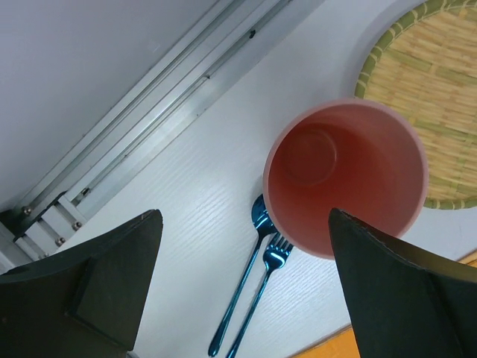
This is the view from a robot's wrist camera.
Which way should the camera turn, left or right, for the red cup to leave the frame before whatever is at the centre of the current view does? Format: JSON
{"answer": "left"}

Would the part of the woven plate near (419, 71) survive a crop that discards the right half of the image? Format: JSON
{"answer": "no"}

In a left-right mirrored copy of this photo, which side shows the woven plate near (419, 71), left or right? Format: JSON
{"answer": "left"}

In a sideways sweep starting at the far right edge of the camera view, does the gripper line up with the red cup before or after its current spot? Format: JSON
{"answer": "before"}

